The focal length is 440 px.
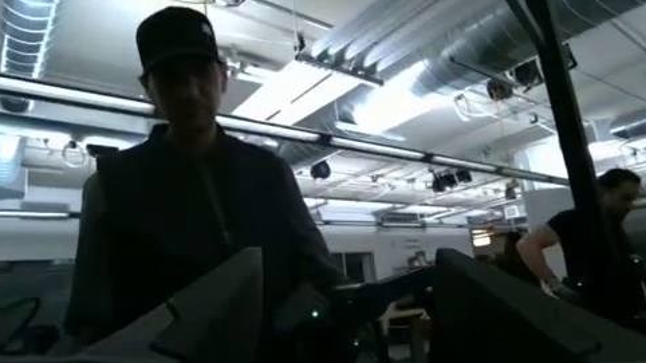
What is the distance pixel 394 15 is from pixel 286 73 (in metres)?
0.863

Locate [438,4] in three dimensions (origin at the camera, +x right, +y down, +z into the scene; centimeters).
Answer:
(64.3, -98.3, 245.2)

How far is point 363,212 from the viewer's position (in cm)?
537.6

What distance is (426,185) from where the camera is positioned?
5.390m

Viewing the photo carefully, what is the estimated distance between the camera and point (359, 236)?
207.72 inches

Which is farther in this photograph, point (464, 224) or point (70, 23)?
point (464, 224)

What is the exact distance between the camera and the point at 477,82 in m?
3.323

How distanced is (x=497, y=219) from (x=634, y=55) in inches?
87.31

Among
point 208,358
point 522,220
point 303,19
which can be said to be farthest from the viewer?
point 522,220

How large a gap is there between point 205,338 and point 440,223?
551.5 cm

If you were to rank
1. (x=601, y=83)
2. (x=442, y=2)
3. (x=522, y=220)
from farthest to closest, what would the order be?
1. (x=522, y=220)
2. (x=601, y=83)
3. (x=442, y=2)

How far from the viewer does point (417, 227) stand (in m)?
5.335

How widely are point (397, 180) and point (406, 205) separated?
0.334 m

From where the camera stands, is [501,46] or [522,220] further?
[522,220]

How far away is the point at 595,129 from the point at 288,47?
3.541 metres

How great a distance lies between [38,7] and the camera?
200.9 centimetres

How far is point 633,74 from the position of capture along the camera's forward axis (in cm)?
391.7

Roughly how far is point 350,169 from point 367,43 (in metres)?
2.662

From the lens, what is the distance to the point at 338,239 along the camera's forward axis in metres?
5.255

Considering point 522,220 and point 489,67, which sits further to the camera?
point 522,220

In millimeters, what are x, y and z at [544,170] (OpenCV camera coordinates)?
(2567, -123, 5084)

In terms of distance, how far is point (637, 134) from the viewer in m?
4.663

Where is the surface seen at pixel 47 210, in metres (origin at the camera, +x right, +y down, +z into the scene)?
(-2.629, 0.281, 4.063)
